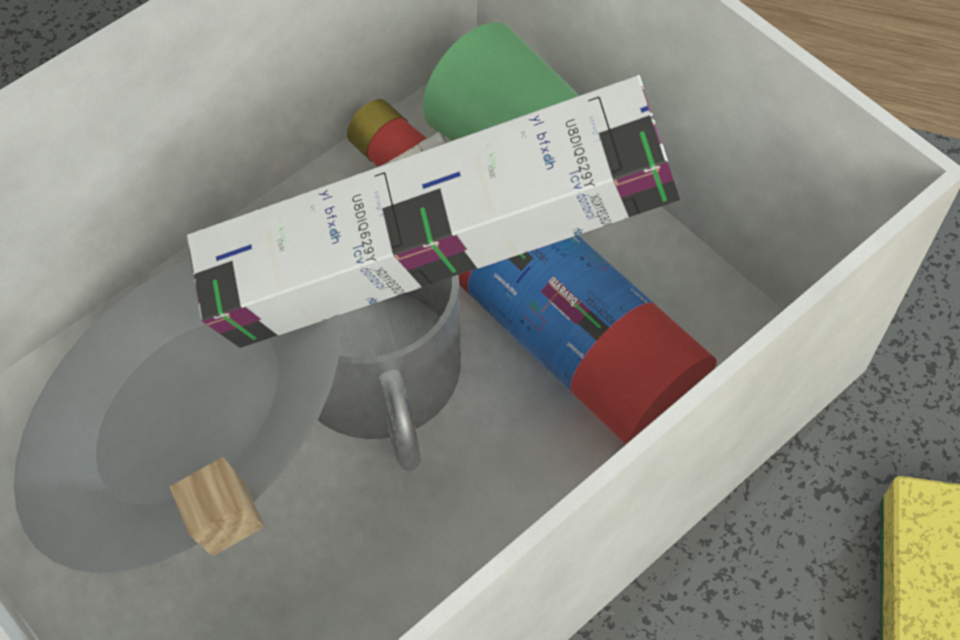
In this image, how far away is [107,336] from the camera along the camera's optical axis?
65.3 cm

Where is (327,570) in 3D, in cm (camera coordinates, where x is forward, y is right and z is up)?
(63.8, -7.2, -11.8)

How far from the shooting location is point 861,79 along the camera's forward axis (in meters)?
1.72

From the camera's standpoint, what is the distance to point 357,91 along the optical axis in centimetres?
74.4

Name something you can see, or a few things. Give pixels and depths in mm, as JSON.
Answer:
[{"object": "bottle", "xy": [569, 310], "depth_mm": 644}, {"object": "block", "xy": [216, 507], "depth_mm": 516}]

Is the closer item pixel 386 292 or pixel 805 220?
pixel 386 292

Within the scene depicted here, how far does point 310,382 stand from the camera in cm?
57.0

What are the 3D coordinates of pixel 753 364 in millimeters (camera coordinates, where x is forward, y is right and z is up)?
(513, 104, -17)

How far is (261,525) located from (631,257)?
28.2 cm

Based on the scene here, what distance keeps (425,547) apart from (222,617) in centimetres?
10.0

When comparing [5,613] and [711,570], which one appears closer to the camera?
[5,613]

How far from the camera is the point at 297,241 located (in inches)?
22.02

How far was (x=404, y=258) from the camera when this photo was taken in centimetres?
55.1

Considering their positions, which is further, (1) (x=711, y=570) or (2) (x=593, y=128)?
(1) (x=711, y=570)

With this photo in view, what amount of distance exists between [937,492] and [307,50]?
1.237ft

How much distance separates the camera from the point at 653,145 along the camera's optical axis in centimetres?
53.0

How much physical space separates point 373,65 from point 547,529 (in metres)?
0.35

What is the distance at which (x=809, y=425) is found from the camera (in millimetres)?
679
